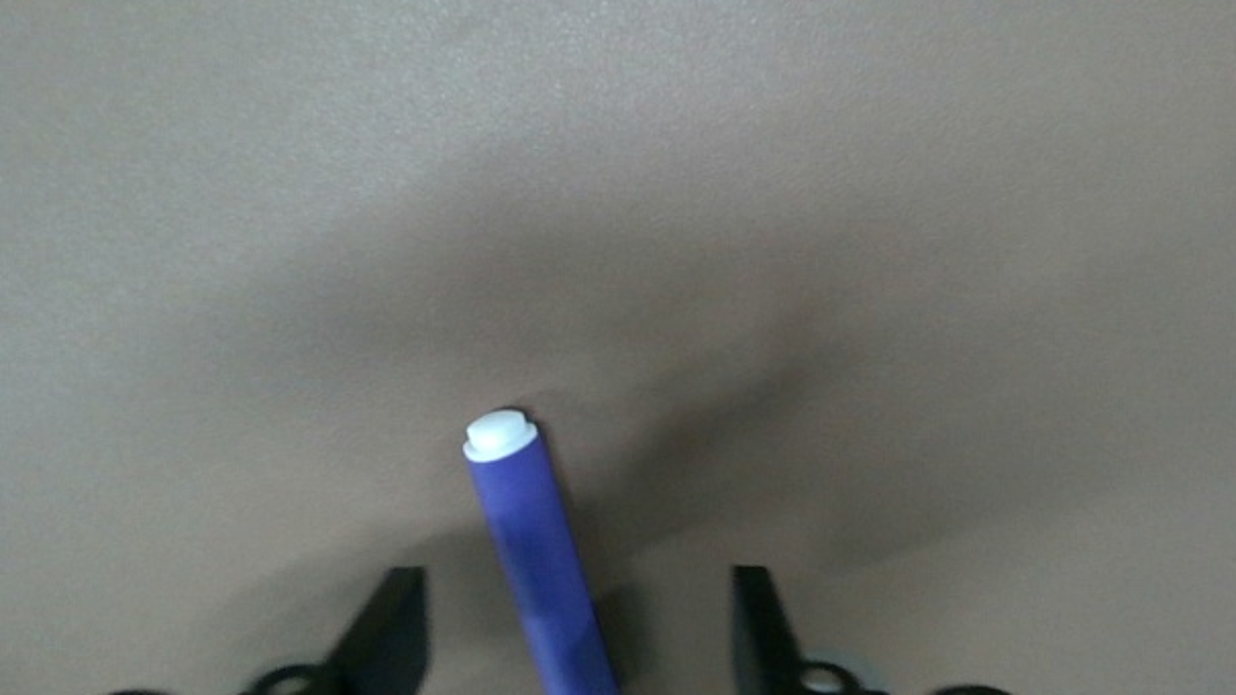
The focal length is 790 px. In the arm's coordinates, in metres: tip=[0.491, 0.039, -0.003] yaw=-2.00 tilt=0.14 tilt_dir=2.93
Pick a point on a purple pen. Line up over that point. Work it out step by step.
Purple pen: pixel (549, 594)
Going straight down, the gripper lands at: (576, 605)
Error right in the image ≈ -0.005 m
Error up in the image ≈ 0.006 m
Image right, in the arm's axes = (cos(yaw), sin(yaw)) = (cos(-2.00), sin(-2.00)) = (-0.416, -0.909)
Image up, in the arm's axes = (-sin(yaw), cos(yaw)) = (0.909, -0.416)
Move = error right * image right + error up * image up = -0.005 * (-0.416, -0.909) + 0.006 * (0.909, -0.416) = (0.008, 0.002) m
New position = tip + move = (0.491, 0.039) + (0.008, 0.002) = (0.499, 0.041) m
Distance to move = sqrt(0.008^2 + 0.002^2) = 0.008 m
Lined up already (within 0.02 m)? 0.008 < 0.02, so yes
